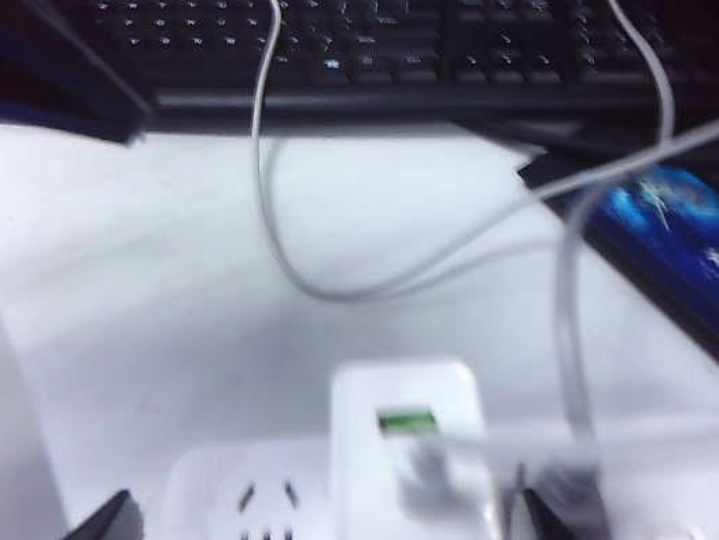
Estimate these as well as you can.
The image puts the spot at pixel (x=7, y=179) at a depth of 34.1 centimetres.
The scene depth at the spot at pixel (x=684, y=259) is 25.9 centimetres.
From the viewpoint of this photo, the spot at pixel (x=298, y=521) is 18.6 centimetres away.
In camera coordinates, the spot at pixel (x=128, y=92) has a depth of 12.3 centimetres.
